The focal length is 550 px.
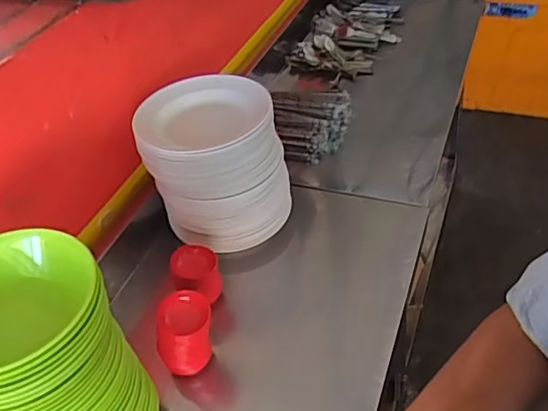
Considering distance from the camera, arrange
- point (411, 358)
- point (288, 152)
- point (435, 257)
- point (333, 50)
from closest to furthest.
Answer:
1. point (288, 152)
2. point (333, 50)
3. point (411, 358)
4. point (435, 257)

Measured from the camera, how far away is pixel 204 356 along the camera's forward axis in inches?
31.51

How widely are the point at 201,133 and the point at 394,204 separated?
40.0 cm

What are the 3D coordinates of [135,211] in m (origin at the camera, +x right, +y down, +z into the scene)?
(-0.254, 0.011, 1.023)

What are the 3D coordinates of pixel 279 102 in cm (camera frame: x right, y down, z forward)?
(1.3, -24.0, 128.1)

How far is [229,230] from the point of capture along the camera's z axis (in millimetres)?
954

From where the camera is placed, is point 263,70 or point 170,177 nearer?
point 170,177

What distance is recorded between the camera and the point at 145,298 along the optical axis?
43.51 inches

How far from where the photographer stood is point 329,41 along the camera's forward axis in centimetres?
154.9

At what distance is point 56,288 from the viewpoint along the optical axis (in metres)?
0.589

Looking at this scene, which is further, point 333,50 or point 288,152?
point 333,50

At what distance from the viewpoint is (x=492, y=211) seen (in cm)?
206.2

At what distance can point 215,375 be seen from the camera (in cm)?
85.9

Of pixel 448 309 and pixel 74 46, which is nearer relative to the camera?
pixel 74 46

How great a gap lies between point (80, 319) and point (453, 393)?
35.8 cm

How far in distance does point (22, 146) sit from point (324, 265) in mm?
553

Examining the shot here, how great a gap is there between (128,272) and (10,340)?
18.48 inches

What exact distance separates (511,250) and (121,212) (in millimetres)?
1505

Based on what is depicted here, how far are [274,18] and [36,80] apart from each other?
0.873 metres

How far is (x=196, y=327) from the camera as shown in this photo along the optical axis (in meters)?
0.738

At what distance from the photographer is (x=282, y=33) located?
1567 mm

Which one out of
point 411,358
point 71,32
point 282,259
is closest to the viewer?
point 71,32

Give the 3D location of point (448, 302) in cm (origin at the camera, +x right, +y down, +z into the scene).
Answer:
(60.5, 33.8, 186.2)
